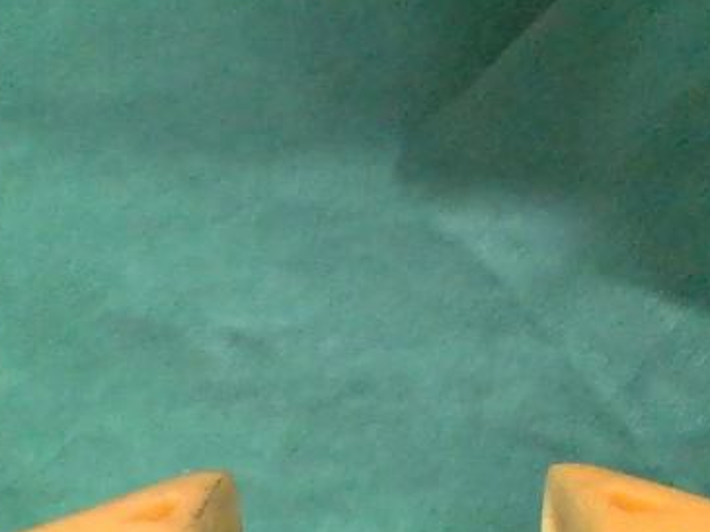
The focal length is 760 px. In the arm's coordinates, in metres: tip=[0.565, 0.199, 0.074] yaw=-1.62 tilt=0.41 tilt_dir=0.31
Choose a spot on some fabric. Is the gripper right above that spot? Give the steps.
Fabric: pixel (352, 125)
Going straight down, the gripper lands at: (428, 384)
Gap right in the picture ~ -0.013 m
Gap up in the picture ~ 0.049 m
Picture right, in the arm's axes = (cos(yaw), sin(yaw)) = (cos(-1.62), sin(-1.62)) = (-0.049, -0.999)
Picture up, in the arm's axes = (-sin(yaw), cos(yaw)) = (0.999, -0.049)
Move = gap right * picture right + gap up * picture up = -0.013 * (-0.049, -0.999) + 0.049 * (0.999, -0.049) = (0.050, 0.011) m
Target = tip + move = (0.565, 0.199) + (0.050, 0.011) = (0.615, 0.210) m
Length of the move = sqrt(0.050**2 + 0.011**2) = 0.051 m
Lined up (within 0.02 m)? 0.051 >= 0.02, so no
